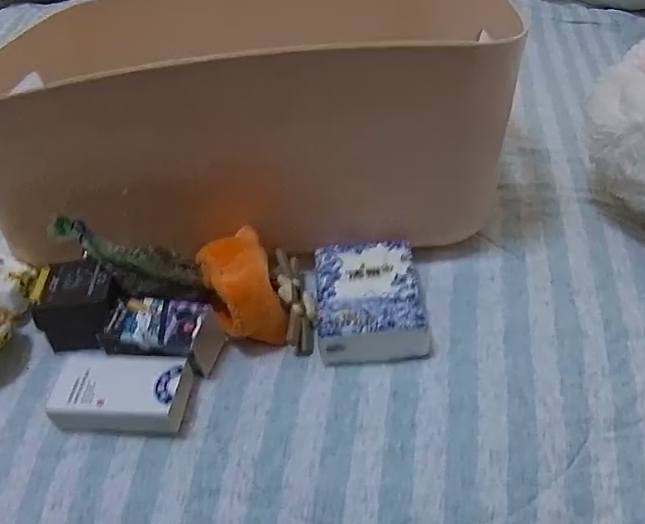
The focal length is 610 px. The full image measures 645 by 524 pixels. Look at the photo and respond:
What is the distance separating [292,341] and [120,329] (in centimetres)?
7.7

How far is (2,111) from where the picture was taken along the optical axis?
254mm

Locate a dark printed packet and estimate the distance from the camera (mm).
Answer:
(155, 324), 258 mm

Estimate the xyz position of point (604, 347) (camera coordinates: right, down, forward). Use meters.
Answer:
(0.131, 0.036, 0.265)

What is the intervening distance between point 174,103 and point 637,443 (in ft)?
0.792

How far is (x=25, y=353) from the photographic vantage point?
0.932ft

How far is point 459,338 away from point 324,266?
7.1 centimetres

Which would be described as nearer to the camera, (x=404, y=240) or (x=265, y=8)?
(x=404, y=240)

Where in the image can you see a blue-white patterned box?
(370, 302)

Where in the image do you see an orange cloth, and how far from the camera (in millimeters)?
(241, 289), 258 millimeters

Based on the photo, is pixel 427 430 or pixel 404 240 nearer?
pixel 427 430

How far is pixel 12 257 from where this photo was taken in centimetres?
34.7

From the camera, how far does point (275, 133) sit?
0.265m

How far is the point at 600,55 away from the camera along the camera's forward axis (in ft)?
1.909

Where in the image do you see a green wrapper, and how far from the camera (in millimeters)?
[117,251], 269 millimeters

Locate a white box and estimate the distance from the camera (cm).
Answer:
(122, 396), 23.8 cm

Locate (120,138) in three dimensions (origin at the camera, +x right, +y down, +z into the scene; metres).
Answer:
(-0.090, -0.058, 0.264)

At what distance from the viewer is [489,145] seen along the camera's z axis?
0.914ft

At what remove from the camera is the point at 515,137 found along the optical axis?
0.414 metres

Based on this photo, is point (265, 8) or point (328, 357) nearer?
point (328, 357)

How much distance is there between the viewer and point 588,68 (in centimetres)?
54.8

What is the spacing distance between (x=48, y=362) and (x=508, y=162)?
0.295 meters

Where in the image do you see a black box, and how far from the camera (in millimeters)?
(75,302), 269 millimeters
